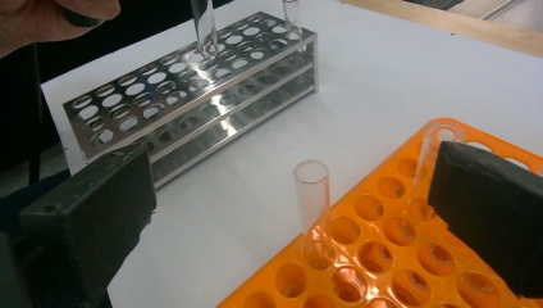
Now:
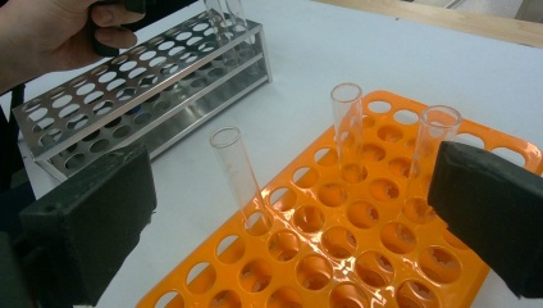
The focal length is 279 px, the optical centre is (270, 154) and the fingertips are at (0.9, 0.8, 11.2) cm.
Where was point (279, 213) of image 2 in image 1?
[342, 247]
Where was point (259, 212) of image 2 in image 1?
[325, 246]
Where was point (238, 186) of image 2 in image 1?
[309, 217]
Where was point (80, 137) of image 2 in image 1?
[130, 141]
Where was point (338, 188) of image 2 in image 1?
[405, 224]
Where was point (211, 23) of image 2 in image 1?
[262, 28]
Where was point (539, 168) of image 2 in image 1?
out of view
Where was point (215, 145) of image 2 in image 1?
[300, 179]
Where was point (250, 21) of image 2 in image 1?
[305, 29]
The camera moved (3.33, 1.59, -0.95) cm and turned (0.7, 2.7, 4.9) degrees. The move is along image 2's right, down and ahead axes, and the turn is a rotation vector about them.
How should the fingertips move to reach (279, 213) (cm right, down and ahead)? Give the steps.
Match in image 1: (342, 247)
Lens distortion: small
Without the rotation = (342, 247) rotated by (-0.7, -2.7, -4.9) degrees = (336, 244)
Disparity in x = 336 - 279 = 57 px
Pixels from centre = 336 - 270 = 66 px
Depth = (focal length * move right - pixels from centre * move ahead) / disparity = (279 * 3.33 - 66 * (-0.95)) / 57 = (929.07 - (-62.7)) / 57 = 991.77 / 57 = 17.4 cm
Right of the camera = (x - centre x) * depth / focal length = (279 - 270) * 17.4 / 279 = 0.6 cm
Down from the camera = (y - centre y) * depth / focal length = (213 - 154) * 17.4 / 279 = 3.7 cm
From the fingertips = (right, down, depth) - fingertips = (0.6, 3.7, 17.4) - (0.9, 0.8, 11.2) = (-0.3, 2.9, 6.2) cm
Between the fingers? no
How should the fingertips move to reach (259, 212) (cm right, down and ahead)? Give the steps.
Match in image 1: (325, 246)
Lens distortion: small
Without the rotation = (325, 246) rotated by (-0.7, -2.7, -4.9) degrees = (319, 245)
Disparity in x = 319 - 259 = 60 px
Pixels from centre = 319 - 270 = 49 px
Depth = (focal length * move right - pixels from centre * move ahead) / disparity = (279 * 3.33 - 49 * (-0.95)) / 60 = (929.07 - (-46.55)) / 60 = 975.62 / 60 = 16.3 cm
Right of the camera = (x - centre x) * depth / focal length = (259 - 270) * 16.3 / 279 = -0.6 cm
Down from the camera = (y - centre y) * depth / focal length = (212 - 154) * 16.3 / 279 = 3.4 cm
From the fingertips = (right, down, depth) - fingertips = (-0.6, 3.4, 16.3) - (0.9, 0.8, 11.2) = (-1.5, 2.6, 5.1) cm
Between the fingers? no
